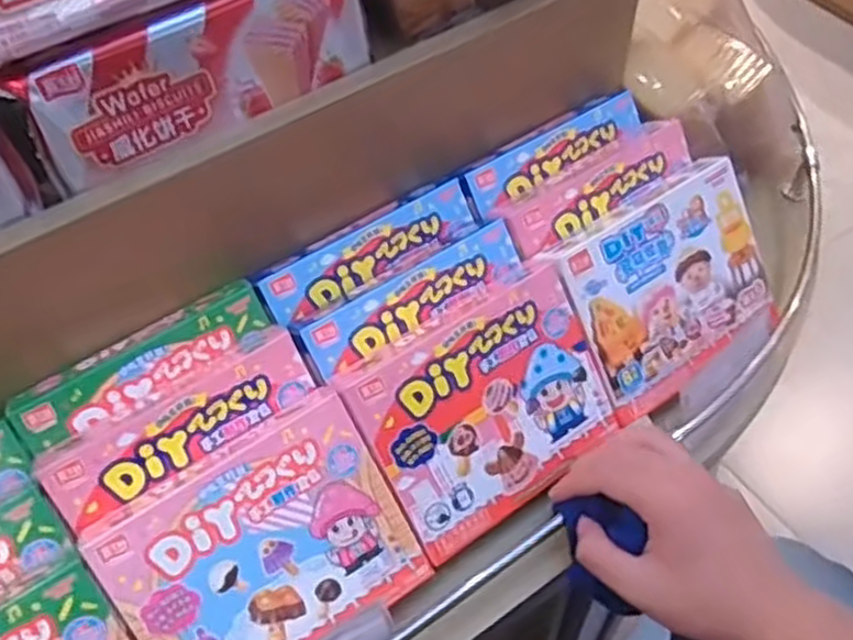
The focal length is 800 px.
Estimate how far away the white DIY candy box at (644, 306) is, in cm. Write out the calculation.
Endpoints: (599, 221), (677, 393)
Actual span ≈ 12.8 cm
Apparent span = √((677 - 599)² + (393 - 221)²) = 189 px
Distance from the camera = focal length · actual span / apparent span = 800 · 12.8 / 189 = 54.2 cm
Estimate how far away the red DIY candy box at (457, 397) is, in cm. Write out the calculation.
Endpoints: (381, 471), (594, 354)
Actual span ≈ 15.0 cm
Apparent span = √((594 - 381)² + (471 - 354)²) = 243 px
Distance from the camera = focal length · actual span / apparent span = 800 · 15.0 / 243 = 49.4 cm
